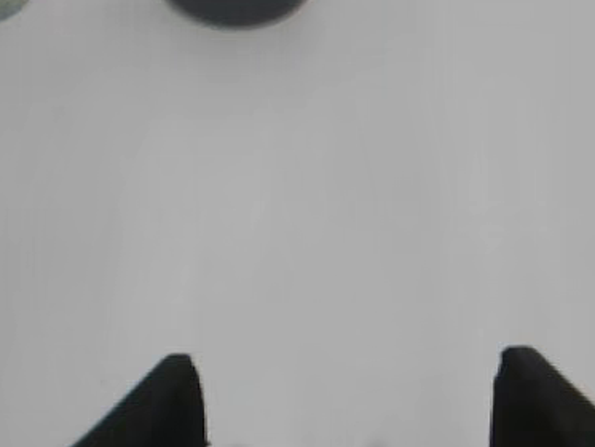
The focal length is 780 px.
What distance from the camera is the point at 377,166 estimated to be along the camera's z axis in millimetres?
371

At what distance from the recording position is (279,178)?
0.367m

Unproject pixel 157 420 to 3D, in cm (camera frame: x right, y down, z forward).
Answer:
(-1.7, 2.4, 9.6)

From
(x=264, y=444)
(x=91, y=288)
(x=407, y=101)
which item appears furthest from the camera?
(x=407, y=101)

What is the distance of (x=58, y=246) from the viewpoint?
13.57 inches

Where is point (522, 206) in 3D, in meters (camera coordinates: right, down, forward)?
(0.104, -0.008, 0.356)

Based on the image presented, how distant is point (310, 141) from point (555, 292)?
136 mm

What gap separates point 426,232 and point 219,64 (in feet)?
0.480

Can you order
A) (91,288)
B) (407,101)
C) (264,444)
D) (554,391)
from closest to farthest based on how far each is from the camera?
(554,391), (264,444), (91,288), (407,101)

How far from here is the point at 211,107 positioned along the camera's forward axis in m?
0.395

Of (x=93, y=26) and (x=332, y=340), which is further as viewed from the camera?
(x=93, y=26)

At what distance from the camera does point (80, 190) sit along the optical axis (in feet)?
1.191

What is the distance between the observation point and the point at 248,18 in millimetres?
425

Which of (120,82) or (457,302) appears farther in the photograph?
(120,82)

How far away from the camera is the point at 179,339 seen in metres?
0.317

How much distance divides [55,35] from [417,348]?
0.843ft

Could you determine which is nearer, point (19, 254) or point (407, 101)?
point (19, 254)

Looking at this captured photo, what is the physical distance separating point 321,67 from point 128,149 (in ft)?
0.355

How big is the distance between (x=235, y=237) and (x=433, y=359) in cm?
10.2

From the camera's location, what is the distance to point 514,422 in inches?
4.06

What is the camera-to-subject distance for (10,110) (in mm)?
393

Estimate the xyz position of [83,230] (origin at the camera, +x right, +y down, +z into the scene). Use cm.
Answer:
(-9.2, 0.3, 34.9)
